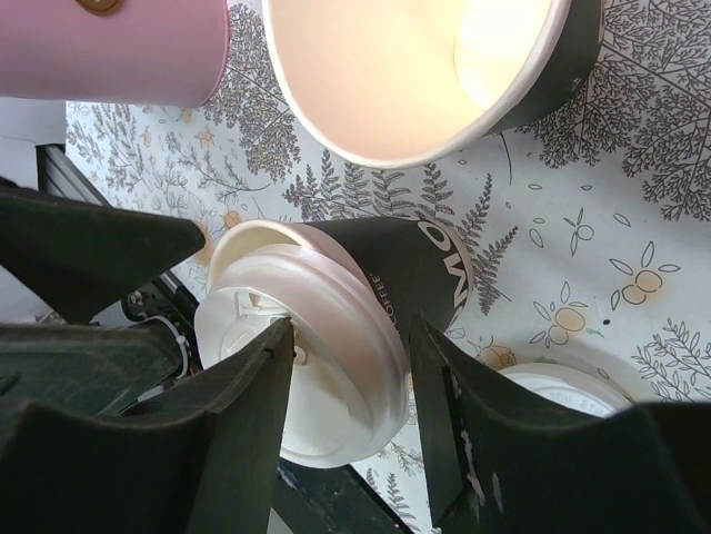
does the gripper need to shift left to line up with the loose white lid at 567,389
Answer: No.
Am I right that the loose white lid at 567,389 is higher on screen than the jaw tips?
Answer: No.
